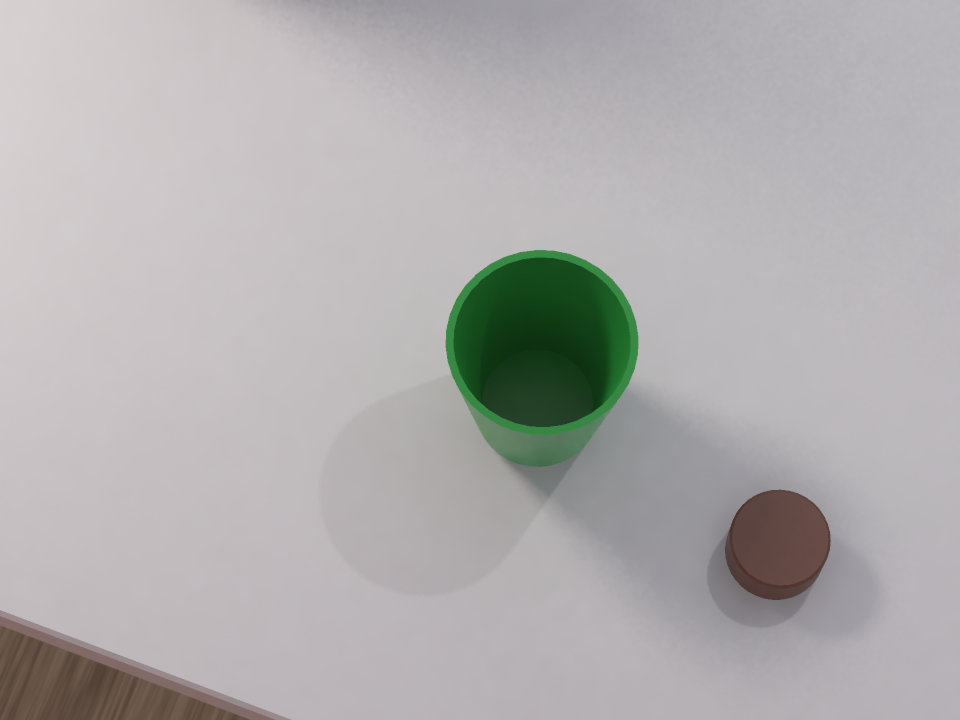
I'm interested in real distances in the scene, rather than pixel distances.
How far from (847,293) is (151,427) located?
28.9 centimetres

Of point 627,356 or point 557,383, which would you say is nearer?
point 627,356

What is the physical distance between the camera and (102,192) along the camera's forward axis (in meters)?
1.263

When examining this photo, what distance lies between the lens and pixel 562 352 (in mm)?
1236

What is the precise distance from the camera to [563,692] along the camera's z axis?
1.205 meters

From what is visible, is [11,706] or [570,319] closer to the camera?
[570,319]

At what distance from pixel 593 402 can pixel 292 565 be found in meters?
0.138

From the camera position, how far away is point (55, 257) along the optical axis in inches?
49.41

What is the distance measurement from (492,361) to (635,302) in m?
0.067

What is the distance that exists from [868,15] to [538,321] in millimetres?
204

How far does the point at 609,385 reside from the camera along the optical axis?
119.3 centimetres

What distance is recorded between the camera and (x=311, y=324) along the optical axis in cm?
124.7

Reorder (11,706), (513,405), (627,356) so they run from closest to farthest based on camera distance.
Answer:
(627,356) → (513,405) → (11,706)

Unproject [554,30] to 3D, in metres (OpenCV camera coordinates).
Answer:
(0.031, -0.139, 1.284)

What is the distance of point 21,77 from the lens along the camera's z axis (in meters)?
1.277

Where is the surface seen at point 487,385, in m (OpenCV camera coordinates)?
(0.003, 0.010, 1.236)

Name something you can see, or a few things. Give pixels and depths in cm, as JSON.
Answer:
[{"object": "cup", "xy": [541, 353], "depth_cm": 124.0}]

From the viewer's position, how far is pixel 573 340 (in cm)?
122.0
